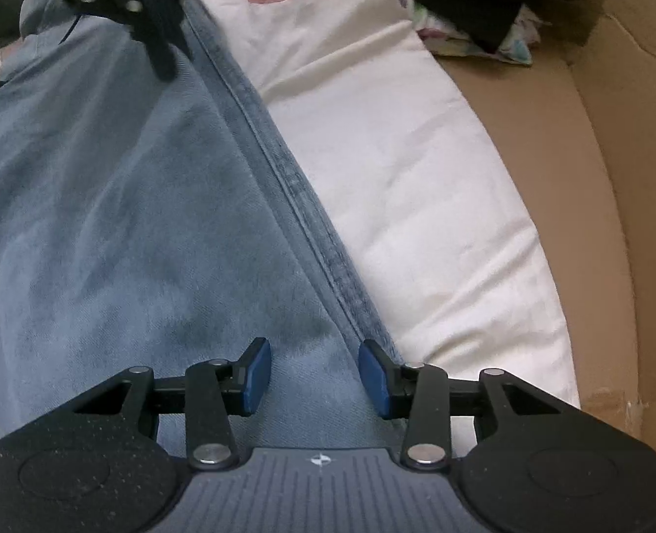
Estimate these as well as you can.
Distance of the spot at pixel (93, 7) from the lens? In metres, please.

0.113 metres

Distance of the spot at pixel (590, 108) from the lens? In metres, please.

0.213 metres

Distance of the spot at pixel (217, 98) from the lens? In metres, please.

0.182 metres

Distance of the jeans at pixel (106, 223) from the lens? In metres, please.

0.163 metres

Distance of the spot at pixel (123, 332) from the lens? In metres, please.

0.146 metres

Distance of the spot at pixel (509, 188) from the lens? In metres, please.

0.169 metres

